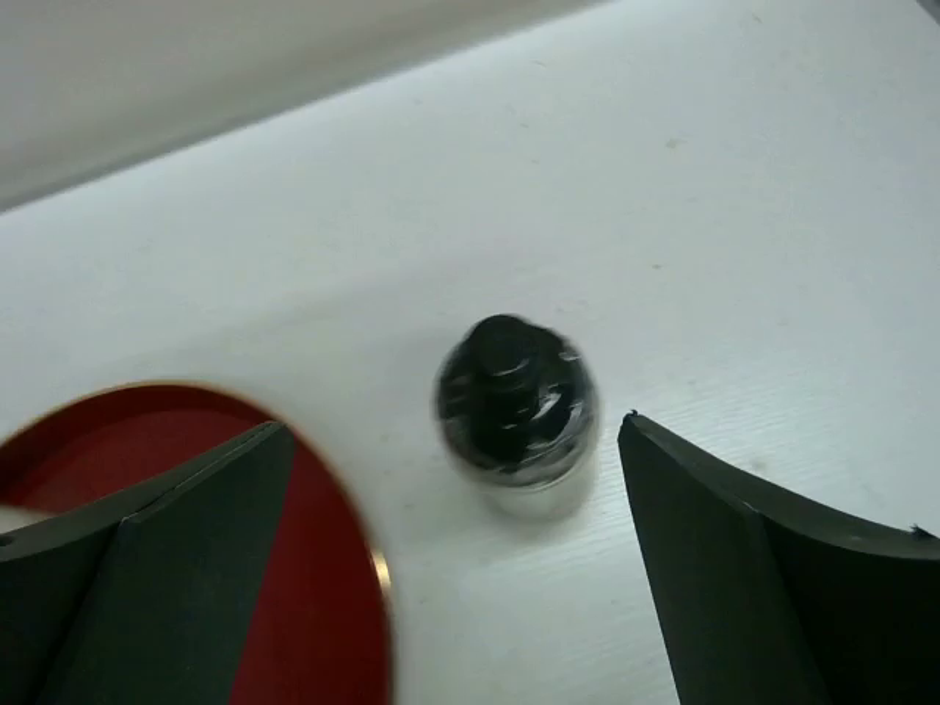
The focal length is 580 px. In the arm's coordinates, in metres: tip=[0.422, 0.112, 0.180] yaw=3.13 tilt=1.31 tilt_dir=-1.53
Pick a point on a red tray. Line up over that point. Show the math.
Red tray: pixel (317, 646)
Going straight down, the gripper lands at: (496, 488)
Offset right in the picture ≈ -0.103 m
Offset up in the picture ≈ -0.055 m
Picture right, in the arm's axes = (cos(yaw), sin(yaw)) = (cos(3.13), sin(3.13)) = (-1.000, 0.012)
Picture up, in the arm's axes = (-sin(yaw), cos(yaw)) = (-0.012, -1.000)
Move = offset right · picture right + offset up · picture up = -0.103 · (-1.000, 0.012) + (-0.055) · (-0.012, -1.000) = (0.104, 0.054) m
Target = tip + move = (0.422, 0.112) + (0.104, 0.054) = (0.526, 0.166) m
Distance to move = √(0.104² + 0.054²) = 0.117 m
Lined up to begin with (within 0.02 m)? 0.117 ≥ 0.02, so no
